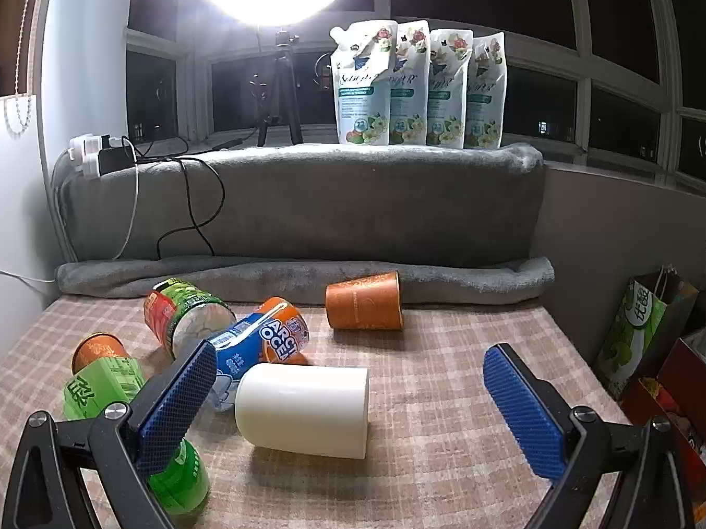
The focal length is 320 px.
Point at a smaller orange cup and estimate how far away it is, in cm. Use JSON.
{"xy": [361, 302], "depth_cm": 35.1}
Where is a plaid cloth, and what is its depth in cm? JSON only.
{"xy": [443, 491], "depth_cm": 18.4}
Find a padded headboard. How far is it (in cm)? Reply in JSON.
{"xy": [437, 206], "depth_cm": 42.6}
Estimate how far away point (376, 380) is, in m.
0.305
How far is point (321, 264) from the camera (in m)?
0.432
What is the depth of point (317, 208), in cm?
43.0
